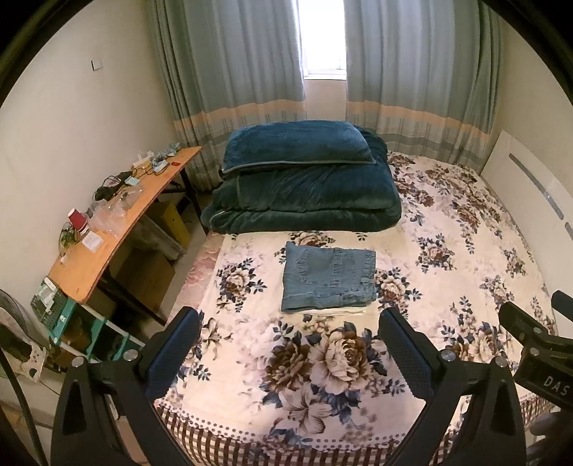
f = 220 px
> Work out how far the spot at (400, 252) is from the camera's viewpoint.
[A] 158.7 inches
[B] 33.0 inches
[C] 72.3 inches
B
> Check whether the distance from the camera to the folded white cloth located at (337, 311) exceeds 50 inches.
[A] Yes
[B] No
B
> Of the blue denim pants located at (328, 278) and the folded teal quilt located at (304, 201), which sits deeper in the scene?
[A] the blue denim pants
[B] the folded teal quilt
B
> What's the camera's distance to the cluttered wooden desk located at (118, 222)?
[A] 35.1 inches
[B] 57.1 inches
A
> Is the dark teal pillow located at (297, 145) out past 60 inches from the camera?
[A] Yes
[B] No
B
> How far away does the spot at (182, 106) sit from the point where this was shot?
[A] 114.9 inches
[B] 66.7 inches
B
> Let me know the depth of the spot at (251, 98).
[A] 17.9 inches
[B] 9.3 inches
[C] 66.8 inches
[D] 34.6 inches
C
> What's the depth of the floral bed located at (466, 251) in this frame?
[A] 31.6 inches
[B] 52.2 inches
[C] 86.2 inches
A
